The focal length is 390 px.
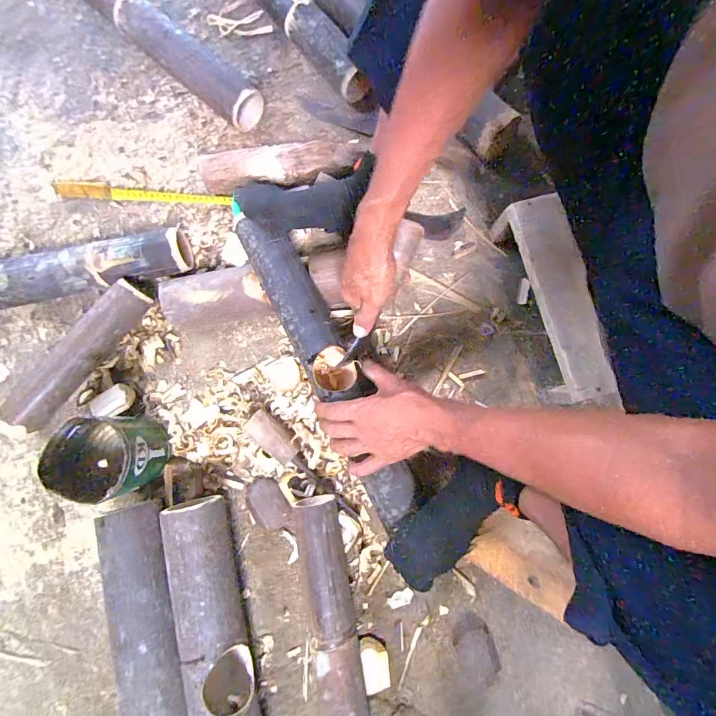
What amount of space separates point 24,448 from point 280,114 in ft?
2.146

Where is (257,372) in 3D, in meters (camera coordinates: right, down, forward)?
(-0.151, 0.021, 0.582)

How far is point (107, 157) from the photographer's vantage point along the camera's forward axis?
64.2cm

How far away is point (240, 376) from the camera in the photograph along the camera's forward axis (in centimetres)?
57.9

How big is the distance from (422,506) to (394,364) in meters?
0.206

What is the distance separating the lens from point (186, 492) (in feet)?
1.762

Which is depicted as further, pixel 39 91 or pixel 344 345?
pixel 39 91

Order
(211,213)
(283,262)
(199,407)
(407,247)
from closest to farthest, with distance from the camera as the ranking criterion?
1. (407,247)
2. (283,262)
3. (199,407)
4. (211,213)

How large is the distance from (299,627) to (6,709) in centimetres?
37.3

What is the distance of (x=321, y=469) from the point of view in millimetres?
556

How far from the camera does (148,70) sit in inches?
25.76

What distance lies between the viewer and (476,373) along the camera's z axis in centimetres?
58.5

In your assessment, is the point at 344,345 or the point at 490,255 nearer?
the point at 344,345

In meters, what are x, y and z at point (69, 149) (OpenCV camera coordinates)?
(-0.481, -0.347, 0.642)

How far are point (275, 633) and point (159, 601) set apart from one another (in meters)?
0.160

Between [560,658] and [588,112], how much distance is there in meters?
0.646

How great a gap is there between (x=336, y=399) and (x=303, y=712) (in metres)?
0.418

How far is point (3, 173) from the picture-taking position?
0.626 metres

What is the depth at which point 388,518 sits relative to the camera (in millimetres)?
486

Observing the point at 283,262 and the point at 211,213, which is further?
the point at 211,213

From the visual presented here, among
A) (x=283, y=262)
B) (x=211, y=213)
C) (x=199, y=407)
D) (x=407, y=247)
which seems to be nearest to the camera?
(x=407, y=247)

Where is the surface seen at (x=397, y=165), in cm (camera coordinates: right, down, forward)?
(3.6, -17.4, 34.8)

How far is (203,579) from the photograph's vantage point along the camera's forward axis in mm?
458
